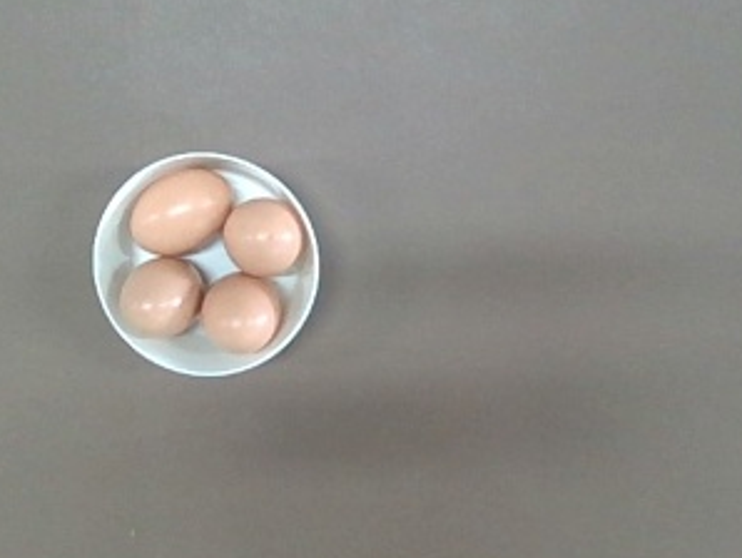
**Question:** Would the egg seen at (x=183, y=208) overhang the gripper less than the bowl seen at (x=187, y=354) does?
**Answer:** Yes.

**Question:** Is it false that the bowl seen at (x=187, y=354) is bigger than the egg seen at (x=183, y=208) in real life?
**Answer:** No.

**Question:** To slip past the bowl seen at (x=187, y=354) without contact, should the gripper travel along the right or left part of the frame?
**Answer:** Right.

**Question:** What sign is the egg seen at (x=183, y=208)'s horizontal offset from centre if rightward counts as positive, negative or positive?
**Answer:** Negative.

